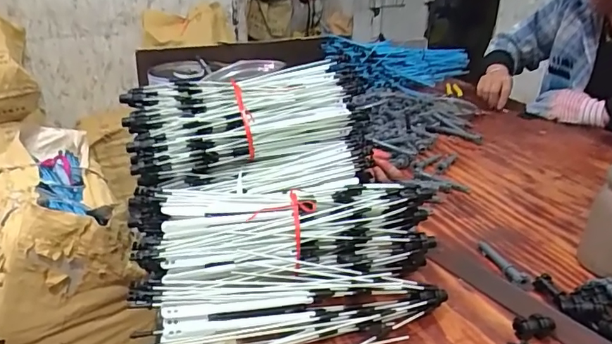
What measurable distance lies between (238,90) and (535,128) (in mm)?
807

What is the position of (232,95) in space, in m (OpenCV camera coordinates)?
(-0.102, -0.106, 0.668)

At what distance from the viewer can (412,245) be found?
1.774 ft

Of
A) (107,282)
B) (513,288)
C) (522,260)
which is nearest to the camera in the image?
(513,288)

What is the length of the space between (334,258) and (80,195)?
0.580 metres

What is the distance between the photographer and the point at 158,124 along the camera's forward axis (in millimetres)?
650

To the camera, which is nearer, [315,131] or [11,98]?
[315,131]

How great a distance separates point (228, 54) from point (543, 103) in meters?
0.863

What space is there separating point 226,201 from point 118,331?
1.498ft

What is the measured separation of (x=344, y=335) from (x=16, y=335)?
0.557m

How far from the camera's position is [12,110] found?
1.962 m

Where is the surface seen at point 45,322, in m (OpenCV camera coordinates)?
(-0.411, 0.238, 0.752)

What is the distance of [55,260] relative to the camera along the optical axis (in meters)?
0.693

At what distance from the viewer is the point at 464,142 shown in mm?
1022

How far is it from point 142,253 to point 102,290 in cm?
33.4

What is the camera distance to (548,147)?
103.5cm

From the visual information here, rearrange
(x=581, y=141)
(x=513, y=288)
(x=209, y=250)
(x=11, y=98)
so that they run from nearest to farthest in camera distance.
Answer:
(x=209, y=250) → (x=513, y=288) → (x=581, y=141) → (x=11, y=98)

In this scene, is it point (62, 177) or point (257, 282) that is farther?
point (62, 177)

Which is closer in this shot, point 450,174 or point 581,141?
point 450,174

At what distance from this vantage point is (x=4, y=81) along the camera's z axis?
1907mm

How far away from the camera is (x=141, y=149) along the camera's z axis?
0.627m

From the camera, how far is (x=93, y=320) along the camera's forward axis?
792mm

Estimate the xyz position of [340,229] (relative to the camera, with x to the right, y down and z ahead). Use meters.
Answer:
(0.038, 0.063, 0.532)
